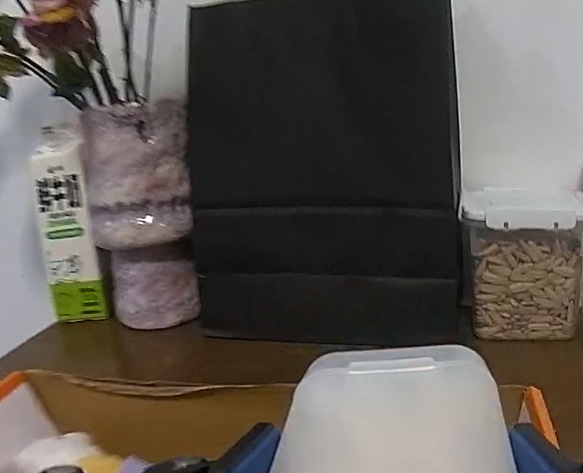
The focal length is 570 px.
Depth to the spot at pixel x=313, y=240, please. 51.2 cm
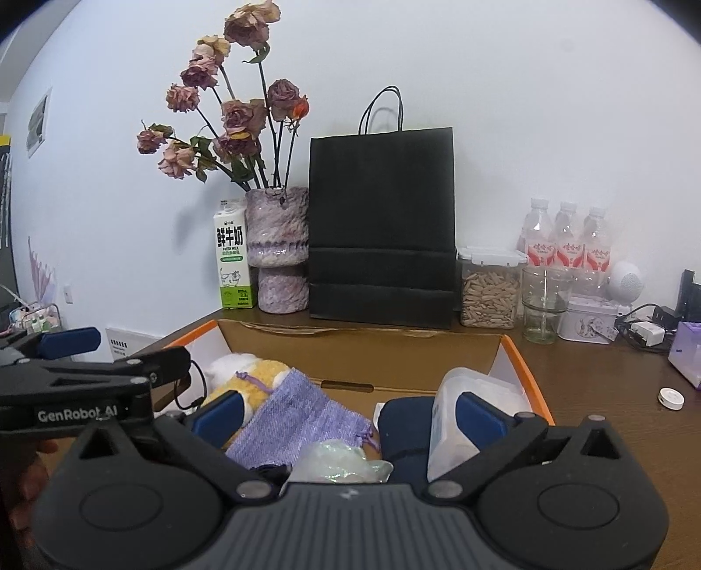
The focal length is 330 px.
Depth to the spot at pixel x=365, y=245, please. 52.7 cm
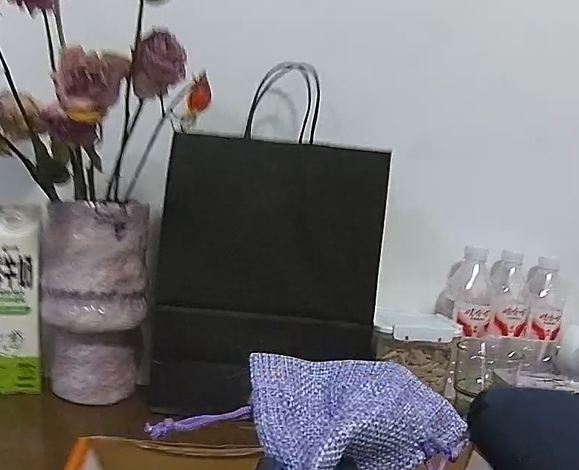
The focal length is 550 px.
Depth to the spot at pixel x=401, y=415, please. 15.5 cm
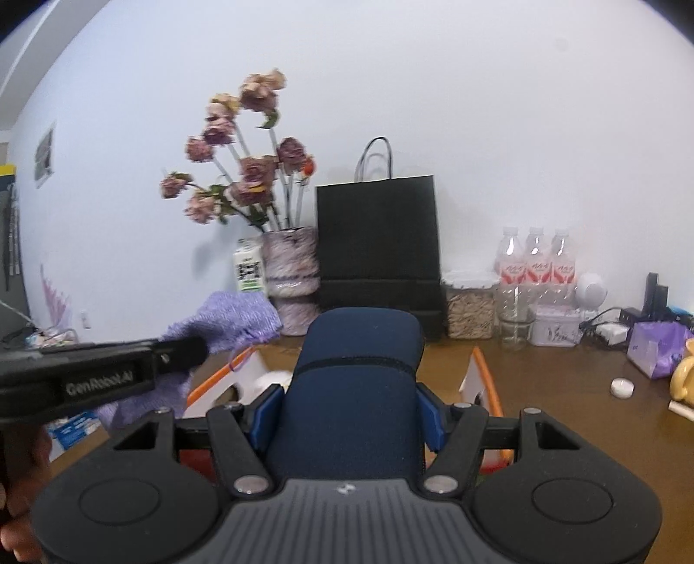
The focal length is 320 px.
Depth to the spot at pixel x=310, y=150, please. 70.4 cm
